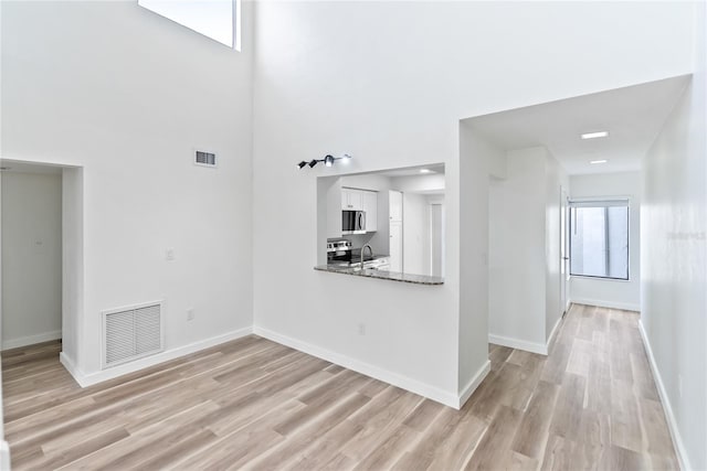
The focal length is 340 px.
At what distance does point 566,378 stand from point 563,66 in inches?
115

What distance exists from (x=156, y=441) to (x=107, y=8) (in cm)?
400

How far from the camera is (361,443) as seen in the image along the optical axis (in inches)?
97.3

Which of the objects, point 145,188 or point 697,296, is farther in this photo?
point 145,188

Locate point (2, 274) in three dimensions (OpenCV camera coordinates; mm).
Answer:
(-4263, 470, 4160)

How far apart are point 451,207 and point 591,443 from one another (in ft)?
6.60

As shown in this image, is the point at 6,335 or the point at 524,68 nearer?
the point at 524,68

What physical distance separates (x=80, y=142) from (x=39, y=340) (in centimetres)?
286

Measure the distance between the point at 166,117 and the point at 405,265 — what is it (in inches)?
190

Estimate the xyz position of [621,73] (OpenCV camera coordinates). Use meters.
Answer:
(1.71, -1.04, 2.19)

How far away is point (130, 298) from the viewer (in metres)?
3.65

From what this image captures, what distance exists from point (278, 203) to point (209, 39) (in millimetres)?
2191

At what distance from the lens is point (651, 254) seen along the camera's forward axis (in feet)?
12.4

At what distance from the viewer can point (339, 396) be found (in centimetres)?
313

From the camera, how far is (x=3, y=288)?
4168mm

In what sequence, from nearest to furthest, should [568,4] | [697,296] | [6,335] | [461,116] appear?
[697,296]
[568,4]
[461,116]
[6,335]

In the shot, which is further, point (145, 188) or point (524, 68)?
point (145, 188)

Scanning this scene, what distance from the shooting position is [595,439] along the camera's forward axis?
2.52 meters

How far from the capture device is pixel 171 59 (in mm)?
3912

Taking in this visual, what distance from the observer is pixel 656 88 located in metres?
2.21

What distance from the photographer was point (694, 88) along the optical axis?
2004 mm

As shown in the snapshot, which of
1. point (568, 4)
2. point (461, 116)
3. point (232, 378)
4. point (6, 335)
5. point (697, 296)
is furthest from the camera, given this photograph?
point (6, 335)

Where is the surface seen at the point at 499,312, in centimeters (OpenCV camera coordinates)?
(189, 100, 443)
